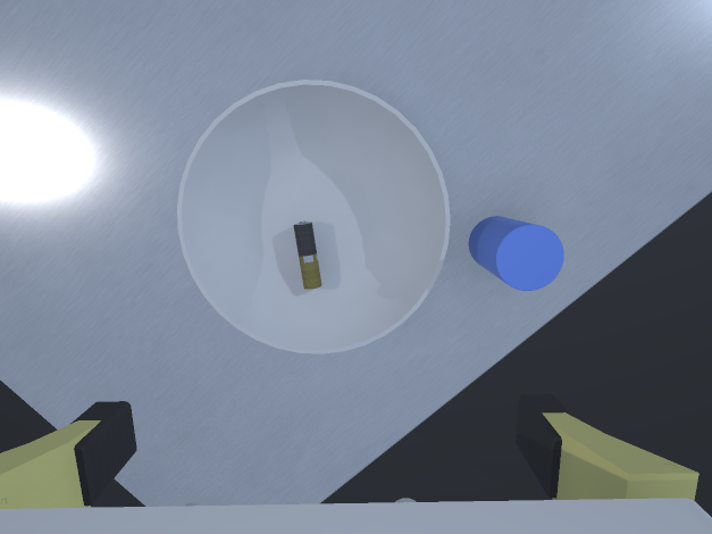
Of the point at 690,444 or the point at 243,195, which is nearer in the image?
the point at 243,195

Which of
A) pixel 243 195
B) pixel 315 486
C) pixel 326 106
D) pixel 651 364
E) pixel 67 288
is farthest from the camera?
pixel 651 364

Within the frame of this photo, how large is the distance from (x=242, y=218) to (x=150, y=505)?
0.281 m

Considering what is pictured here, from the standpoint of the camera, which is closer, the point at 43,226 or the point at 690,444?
the point at 43,226

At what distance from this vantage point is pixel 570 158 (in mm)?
309

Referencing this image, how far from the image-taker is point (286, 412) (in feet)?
1.167

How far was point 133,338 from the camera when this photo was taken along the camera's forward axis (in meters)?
0.345

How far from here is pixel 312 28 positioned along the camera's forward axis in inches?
11.62

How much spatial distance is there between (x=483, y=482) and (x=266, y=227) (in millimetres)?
1227

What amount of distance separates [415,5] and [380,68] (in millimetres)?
48

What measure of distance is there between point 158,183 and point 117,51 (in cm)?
9.7

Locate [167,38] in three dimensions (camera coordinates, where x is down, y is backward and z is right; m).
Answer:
(-0.166, -0.298, -0.137)

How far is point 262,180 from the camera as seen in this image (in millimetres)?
311

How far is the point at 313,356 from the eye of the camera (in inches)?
13.57

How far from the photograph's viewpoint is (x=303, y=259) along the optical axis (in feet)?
1.012

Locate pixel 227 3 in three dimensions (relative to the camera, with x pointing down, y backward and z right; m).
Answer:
(-0.187, -0.293, -0.091)

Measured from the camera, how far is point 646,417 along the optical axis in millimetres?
1182
